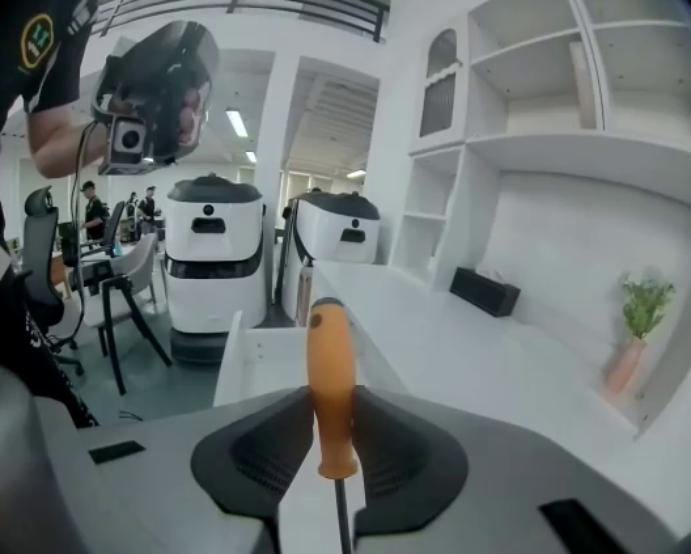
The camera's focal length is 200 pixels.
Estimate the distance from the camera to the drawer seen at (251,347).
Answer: 14.7 inches
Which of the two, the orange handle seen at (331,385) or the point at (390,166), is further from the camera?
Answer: the point at (390,166)
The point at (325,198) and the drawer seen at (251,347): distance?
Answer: 37.4 inches
